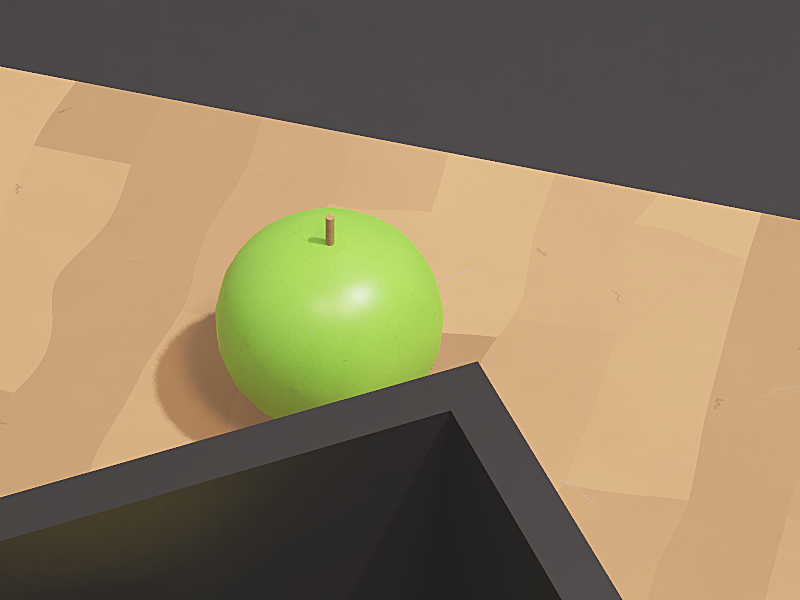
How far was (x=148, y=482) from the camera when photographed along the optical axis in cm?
57.9

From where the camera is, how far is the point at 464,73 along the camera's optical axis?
185.6 cm

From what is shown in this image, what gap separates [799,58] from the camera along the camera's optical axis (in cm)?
187.7

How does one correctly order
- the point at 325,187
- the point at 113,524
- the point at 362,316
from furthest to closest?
1. the point at 325,187
2. the point at 362,316
3. the point at 113,524

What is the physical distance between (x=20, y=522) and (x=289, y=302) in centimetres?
16.3

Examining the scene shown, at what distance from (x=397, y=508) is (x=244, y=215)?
0.23 meters

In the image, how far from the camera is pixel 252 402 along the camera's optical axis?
738 millimetres

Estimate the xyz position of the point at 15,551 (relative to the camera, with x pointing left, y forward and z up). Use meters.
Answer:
(0.086, 0.570, -0.056)

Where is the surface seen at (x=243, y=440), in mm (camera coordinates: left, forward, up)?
(36, 589, -33)

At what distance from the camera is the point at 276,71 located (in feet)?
6.08

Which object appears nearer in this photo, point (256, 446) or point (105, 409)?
point (256, 446)

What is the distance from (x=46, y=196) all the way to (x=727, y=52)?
1.12 m

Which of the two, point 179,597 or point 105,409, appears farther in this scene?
point 105,409

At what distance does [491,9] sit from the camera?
1.91 m

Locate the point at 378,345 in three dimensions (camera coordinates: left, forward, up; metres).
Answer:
(0.006, 0.717, -0.013)

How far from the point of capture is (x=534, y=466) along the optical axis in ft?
1.92

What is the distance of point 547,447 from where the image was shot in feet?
2.47

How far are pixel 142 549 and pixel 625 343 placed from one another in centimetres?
24.0

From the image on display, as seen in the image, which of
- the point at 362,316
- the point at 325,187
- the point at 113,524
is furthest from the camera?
the point at 325,187

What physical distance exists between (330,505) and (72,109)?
0.29 metres

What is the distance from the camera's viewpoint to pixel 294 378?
719mm

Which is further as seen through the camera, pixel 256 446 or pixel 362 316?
pixel 362 316

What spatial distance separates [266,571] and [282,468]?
0.04 m
